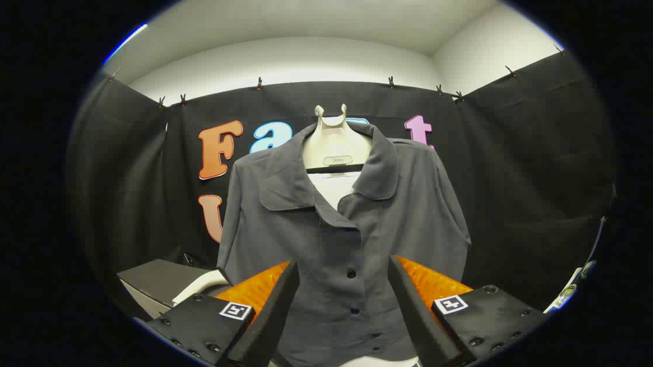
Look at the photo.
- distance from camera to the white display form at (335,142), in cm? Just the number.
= 32.8
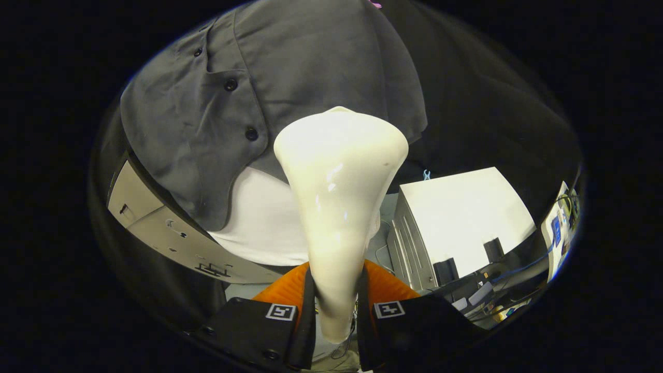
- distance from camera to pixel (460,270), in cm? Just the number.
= 31.9
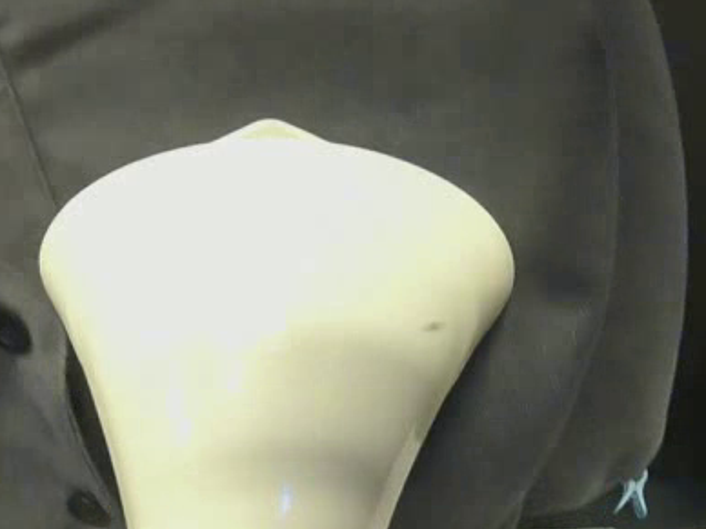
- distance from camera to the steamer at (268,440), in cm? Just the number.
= 10.2
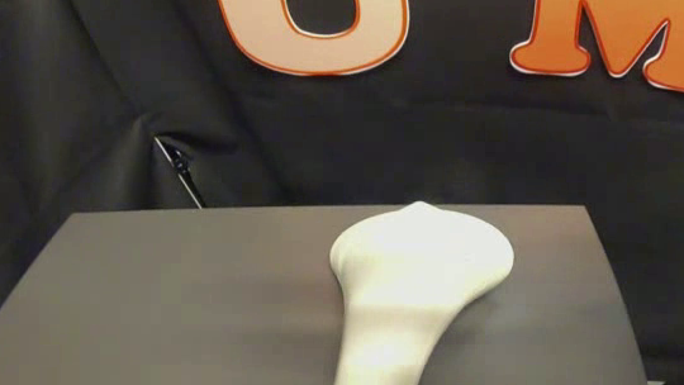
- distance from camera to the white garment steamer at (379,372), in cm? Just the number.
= 17.2
